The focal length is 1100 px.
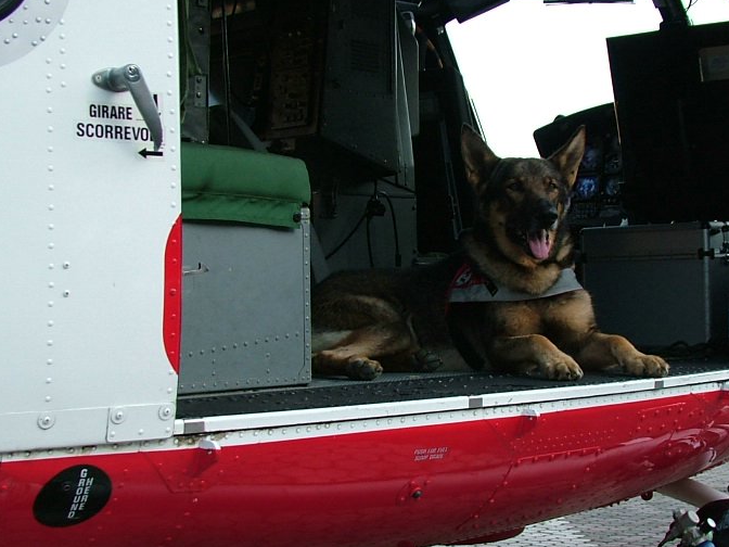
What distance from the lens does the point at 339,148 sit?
237 inches

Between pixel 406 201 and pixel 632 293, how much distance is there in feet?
5.47

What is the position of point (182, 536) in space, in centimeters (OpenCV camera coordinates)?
(-46, 66, 279)

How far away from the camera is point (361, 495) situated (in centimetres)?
303

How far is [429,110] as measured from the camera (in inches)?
280

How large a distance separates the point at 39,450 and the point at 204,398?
74cm

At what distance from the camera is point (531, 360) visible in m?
4.25

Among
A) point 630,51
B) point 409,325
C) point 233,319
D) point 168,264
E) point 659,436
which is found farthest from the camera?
point 630,51

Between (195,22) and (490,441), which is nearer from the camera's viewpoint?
(490,441)

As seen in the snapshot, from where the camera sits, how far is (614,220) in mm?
6352

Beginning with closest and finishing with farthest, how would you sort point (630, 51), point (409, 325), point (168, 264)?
point (168, 264) → point (409, 325) → point (630, 51)

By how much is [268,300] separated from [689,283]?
8.36 ft

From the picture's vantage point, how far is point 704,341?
5.07 metres

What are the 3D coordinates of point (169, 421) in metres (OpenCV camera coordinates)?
(-0.45, 0.35, 2.60)

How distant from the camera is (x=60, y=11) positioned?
252cm

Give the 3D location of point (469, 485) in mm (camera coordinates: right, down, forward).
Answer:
(320, 647, 3329)

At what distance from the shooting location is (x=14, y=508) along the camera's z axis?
244cm

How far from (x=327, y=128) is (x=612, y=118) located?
1.82m

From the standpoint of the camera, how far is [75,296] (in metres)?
2.47

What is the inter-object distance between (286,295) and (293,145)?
2716mm

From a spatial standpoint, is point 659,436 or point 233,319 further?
point 659,436

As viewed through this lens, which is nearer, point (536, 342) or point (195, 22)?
point (536, 342)

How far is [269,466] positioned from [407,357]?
193 cm
